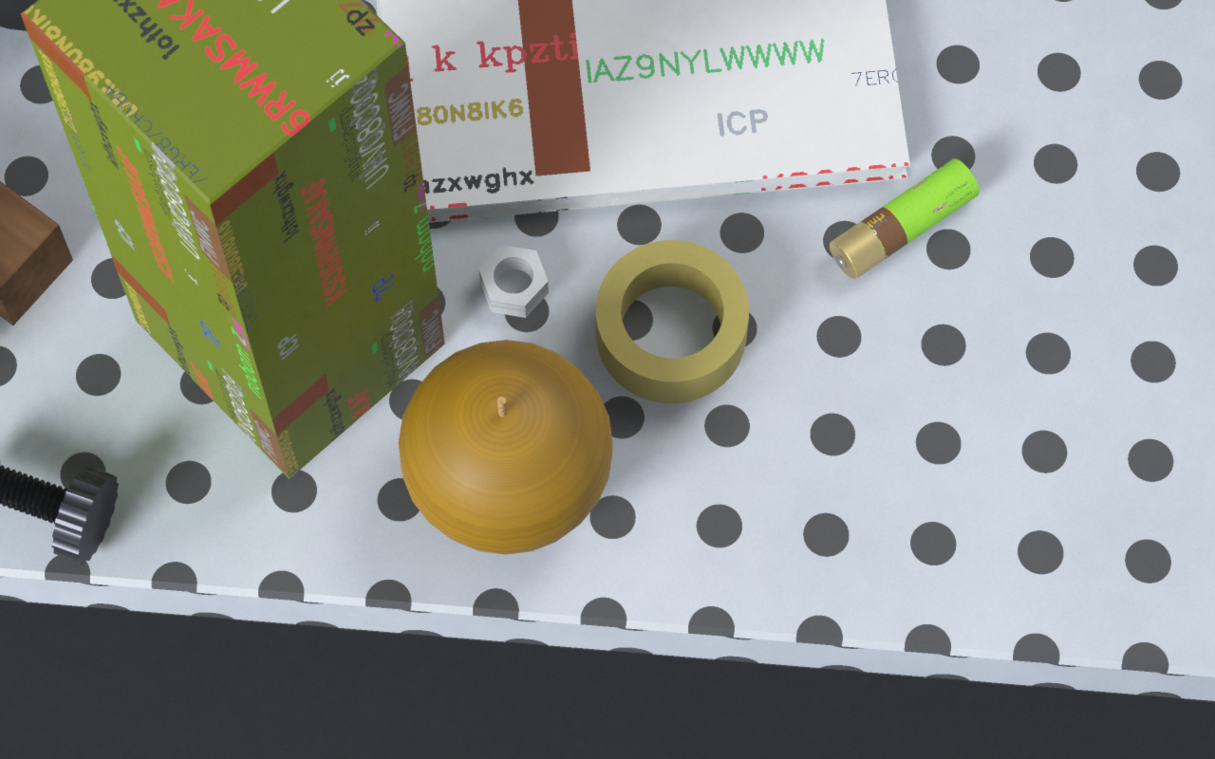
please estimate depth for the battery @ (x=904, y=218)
0.985 m

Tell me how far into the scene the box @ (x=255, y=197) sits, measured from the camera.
0.792 m

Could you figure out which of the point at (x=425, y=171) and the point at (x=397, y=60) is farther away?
the point at (x=425, y=171)

